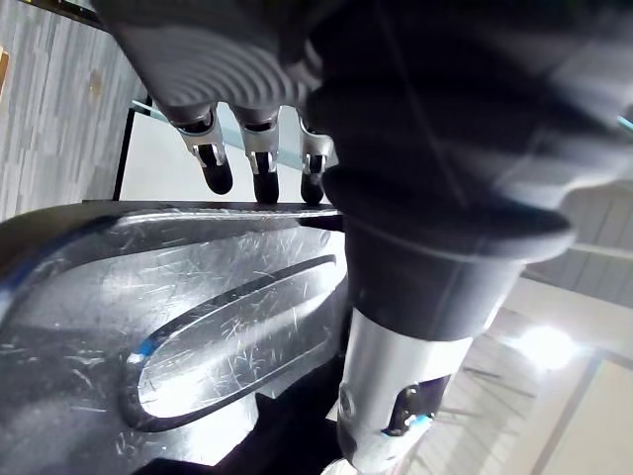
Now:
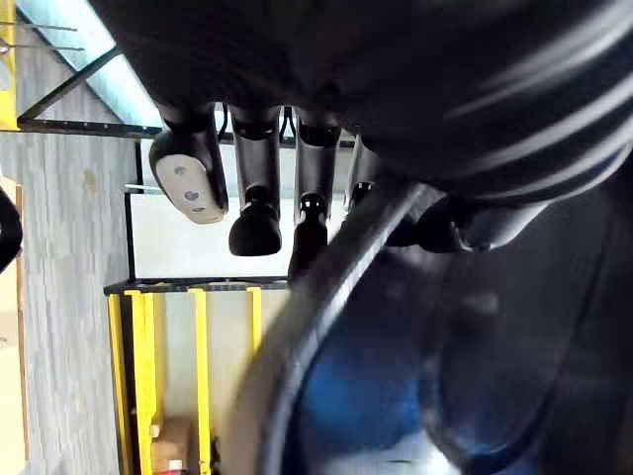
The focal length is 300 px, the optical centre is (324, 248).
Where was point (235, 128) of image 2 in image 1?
on the gripper
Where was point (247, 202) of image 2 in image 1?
moved
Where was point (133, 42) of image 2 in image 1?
on the gripper
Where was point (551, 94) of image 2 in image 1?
on the gripper
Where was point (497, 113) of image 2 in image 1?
on the gripper
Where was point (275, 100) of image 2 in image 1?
on the gripper
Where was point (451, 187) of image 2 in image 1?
on the gripper
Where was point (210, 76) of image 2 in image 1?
on the gripper
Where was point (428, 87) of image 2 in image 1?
on the gripper
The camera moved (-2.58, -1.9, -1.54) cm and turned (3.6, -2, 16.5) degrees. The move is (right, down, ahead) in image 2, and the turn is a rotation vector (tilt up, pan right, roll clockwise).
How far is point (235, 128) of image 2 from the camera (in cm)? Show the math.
Match in image 1: it moves with the camera, so can't triangulate
Depth by eye: about 10.8 cm
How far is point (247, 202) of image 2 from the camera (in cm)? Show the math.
Match in image 1: it moved, so can't triangulate
Depth by eye: about 13.1 cm
